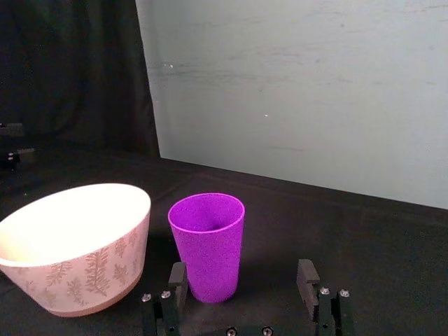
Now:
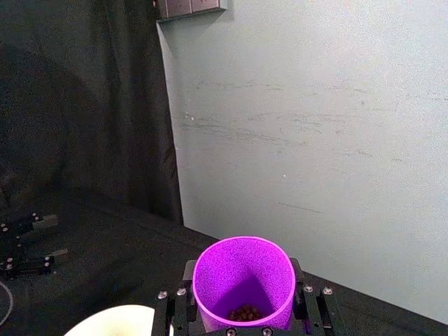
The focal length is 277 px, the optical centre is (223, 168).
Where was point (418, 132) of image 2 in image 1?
[397, 50]
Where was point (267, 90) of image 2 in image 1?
[246, 25]
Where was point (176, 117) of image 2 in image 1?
[153, 67]
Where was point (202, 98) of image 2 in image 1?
[180, 42]
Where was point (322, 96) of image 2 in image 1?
[301, 23]
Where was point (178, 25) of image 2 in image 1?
out of view
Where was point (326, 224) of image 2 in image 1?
[310, 161]
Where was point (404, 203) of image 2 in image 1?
[385, 128]
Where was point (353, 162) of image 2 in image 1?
[335, 91]
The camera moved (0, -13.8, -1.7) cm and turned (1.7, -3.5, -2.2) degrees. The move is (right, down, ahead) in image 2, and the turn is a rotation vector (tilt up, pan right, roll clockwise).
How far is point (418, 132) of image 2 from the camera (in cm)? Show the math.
Same point in image 1: (397, 50)
Lens distortion: small
Corrected for the turn = (397, 50) rotated by (-1.7, 3.5, 2.2) degrees = (424, 62)
Parallax in y = 62 - 132 = -70 px
Pixels from centre = 62 - 168 = -106 px
Depth = (focal length * move down - pixels from centre * move ahead) / parallax = (277 * (-13.8) - (-106) * (-1.7)) / (-70) = (-3822.6 - 180.2) / (-70) = -4002.8 / (-70) = 57.2 cm
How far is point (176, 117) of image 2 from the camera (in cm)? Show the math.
Same point in image 1: (153, 67)
Lens distortion: small
Corrected for the turn = (153, 67) rotated by (-1.7, 3.5, 2.2) degrees = (175, 75)
Parallax in y = 75 - 117 = -42 px
Pixels from centre = 75 - 168 = -93 px
Depth = (focal length * move down - pixels from centre * move ahead) / parallax = (277 * (-13.8) - (-93) * (-1.7)) / (-42) = (-3822.6 - 158.1) / (-42) = -3980.7 / (-42) = 94.8 cm
